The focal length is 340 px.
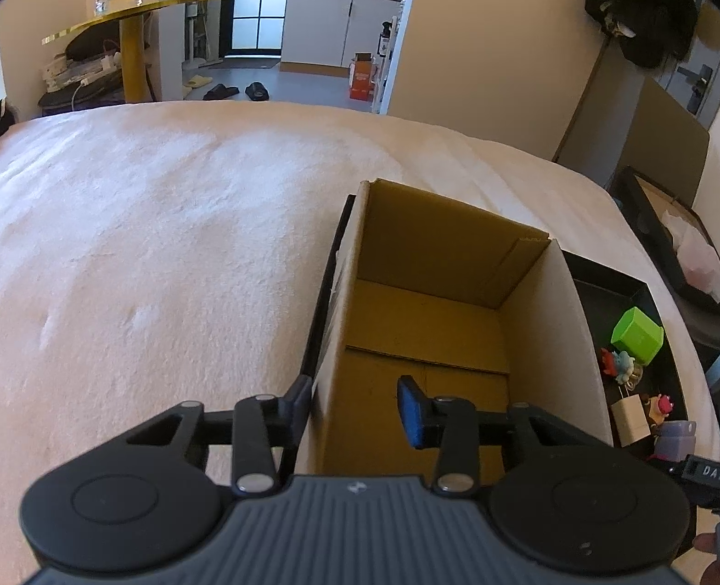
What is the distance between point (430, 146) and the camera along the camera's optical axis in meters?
0.550

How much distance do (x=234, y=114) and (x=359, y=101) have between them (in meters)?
1.687

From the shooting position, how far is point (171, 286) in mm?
266

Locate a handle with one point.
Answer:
(694, 87)

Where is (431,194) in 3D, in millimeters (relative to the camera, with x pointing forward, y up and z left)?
(221, 66, -48)

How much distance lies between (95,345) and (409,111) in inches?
61.94

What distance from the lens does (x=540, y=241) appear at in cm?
23.1

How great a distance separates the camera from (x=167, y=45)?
1.171 m

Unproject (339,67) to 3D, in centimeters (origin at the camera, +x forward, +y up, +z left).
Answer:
(226.4, 177.2, 15.7)

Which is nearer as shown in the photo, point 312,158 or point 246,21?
point 312,158

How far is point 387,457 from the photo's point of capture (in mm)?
198

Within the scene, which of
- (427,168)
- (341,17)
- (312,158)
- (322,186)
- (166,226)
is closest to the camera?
(166,226)

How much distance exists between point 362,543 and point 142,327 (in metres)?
0.260

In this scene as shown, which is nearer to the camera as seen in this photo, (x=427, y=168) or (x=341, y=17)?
(x=427, y=168)

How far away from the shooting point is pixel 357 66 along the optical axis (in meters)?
1.808

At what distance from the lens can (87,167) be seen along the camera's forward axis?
388 mm

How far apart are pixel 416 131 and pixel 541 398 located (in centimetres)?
53.5

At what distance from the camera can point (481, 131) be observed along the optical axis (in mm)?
1477
